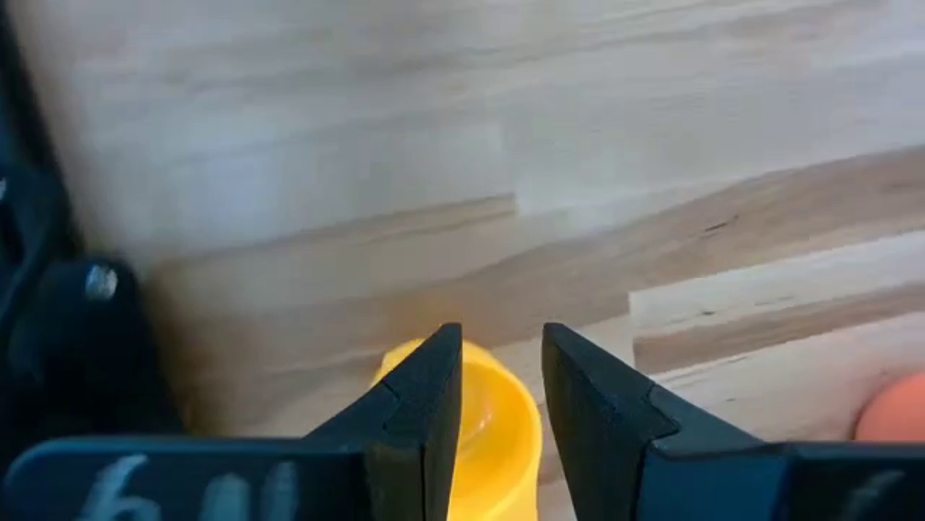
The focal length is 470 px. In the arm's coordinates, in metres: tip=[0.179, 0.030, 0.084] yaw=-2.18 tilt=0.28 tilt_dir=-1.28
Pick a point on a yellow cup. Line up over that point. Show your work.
Yellow cup: at (499, 447)
Going straight down, the gripper lands at: (449, 279)
Offset right in the image ≈ 0.016 m
Offset up in the image ≈ -0.066 m
Image right, in the arm's axes = (cos(yaw), sin(yaw)) = (cos(-2.18), sin(-2.18)) = (-0.572, -0.820)
Image up, in the arm's axes = (-sin(yaw), cos(yaw)) = (0.820, -0.572)
Move = offset right · image right + offset up · image up = 0.016 · (-0.572, -0.820) + (-0.066) · (0.820, -0.572) = (-0.063, 0.025) m
New position = tip + move = (0.179, 0.030) + (-0.063, 0.025) = (0.116, 0.055) m
Distance to move = √((-0.063)² + 0.025²) = 0.068 m
Lined up before moving (within 0.02 m)? 0.068 ≥ 0.02, so no
